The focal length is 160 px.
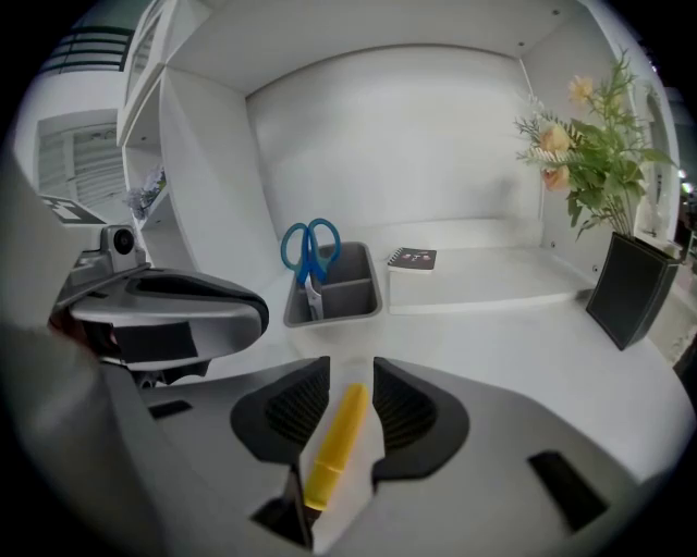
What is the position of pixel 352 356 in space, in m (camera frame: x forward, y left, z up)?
(0.145, -0.001, -0.073)

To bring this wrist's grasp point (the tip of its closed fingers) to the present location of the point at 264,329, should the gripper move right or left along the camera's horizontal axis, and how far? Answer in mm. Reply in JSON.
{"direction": "left", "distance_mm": 44}

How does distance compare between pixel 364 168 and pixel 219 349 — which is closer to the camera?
pixel 219 349

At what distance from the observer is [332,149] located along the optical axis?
1.035 ft

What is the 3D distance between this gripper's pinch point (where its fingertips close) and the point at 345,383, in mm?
55

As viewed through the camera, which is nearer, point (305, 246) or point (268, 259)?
point (305, 246)

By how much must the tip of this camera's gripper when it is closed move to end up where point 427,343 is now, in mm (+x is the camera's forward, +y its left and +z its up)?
(54, -89, -16)

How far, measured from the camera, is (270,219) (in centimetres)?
39.8

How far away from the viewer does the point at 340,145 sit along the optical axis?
308mm

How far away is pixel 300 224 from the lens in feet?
0.623

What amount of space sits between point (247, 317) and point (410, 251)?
32.4 cm

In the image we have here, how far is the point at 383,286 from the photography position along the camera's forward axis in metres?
0.264

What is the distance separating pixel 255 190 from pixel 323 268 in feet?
1.091

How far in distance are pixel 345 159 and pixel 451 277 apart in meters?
0.328

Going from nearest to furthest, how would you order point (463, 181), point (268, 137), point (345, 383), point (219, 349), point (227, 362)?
point (219, 349) < point (345, 383) < point (227, 362) < point (463, 181) < point (268, 137)

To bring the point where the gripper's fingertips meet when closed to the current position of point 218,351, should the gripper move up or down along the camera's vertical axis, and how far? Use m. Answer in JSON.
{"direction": "up", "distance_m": 0.017}

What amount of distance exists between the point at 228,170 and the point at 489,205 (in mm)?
577

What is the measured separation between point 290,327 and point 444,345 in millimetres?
154

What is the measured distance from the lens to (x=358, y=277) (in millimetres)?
228

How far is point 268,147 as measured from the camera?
0.331 m

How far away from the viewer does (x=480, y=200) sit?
29.4 centimetres

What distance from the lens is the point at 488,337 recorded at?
145mm

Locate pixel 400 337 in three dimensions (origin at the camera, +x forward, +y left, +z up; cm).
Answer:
(17.4, -5.5, -6.6)

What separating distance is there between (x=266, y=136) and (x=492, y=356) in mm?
606

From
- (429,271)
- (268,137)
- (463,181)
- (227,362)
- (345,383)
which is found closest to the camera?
(345,383)

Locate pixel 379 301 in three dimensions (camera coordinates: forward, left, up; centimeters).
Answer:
(13.6, -2.4, -2.0)

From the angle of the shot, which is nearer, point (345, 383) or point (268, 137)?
point (345, 383)
